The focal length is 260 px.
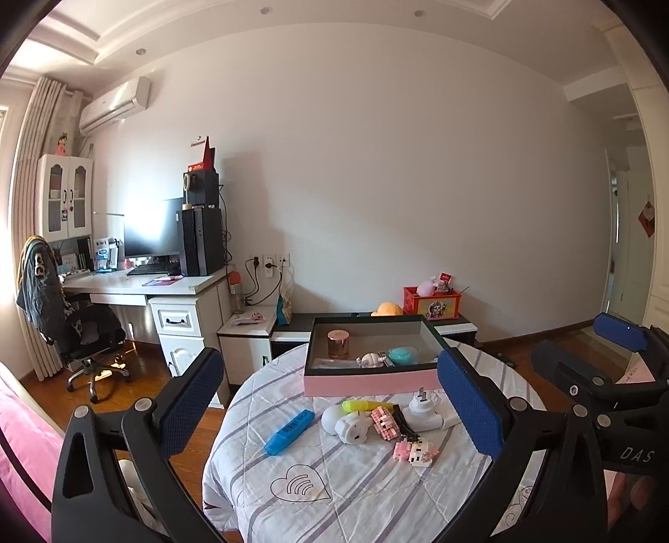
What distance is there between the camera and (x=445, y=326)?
138.3cm

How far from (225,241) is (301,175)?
2.129ft

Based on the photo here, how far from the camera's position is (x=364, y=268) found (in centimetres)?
163.3

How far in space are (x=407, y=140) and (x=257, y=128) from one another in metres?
0.997

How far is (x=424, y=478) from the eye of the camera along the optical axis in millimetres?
229

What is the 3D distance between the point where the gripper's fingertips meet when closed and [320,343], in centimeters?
48.9

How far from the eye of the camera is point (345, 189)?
1542 mm

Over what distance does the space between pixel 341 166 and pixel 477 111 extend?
1202 millimetres

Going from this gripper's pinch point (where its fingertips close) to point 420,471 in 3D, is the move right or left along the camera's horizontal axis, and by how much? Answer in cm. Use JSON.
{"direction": "right", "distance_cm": 11.8}

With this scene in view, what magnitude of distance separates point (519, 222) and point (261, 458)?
215.7 centimetres

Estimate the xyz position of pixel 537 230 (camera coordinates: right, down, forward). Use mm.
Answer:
(1733, -365, 1593)

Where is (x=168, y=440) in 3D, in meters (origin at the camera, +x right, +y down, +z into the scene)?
(-0.051, 0.053, 0.058)

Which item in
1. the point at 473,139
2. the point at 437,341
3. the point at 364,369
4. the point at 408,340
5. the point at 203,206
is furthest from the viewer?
the point at 473,139

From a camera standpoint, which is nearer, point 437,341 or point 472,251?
point 437,341

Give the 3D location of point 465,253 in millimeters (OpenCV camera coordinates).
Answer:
(958, -150, 1625)

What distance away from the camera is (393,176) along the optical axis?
152.9 cm

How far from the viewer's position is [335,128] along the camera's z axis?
1467 mm

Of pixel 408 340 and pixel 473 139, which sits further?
pixel 473 139

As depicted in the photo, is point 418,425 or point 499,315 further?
point 499,315

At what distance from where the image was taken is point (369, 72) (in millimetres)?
1380

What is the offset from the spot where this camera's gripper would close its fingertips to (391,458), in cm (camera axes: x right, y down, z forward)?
(8.4, 21.1, 14.2)

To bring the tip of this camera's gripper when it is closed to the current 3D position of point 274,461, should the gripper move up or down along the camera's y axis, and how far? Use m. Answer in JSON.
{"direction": "down", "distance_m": 0.213}

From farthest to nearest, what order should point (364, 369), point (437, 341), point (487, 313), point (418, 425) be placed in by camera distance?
point (487, 313) > point (437, 341) > point (364, 369) > point (418, 425)

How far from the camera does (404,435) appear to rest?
0.977 feet

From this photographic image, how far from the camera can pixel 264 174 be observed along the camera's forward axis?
4.966ft

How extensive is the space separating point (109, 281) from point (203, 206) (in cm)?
84.9

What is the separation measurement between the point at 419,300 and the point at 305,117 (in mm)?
1365
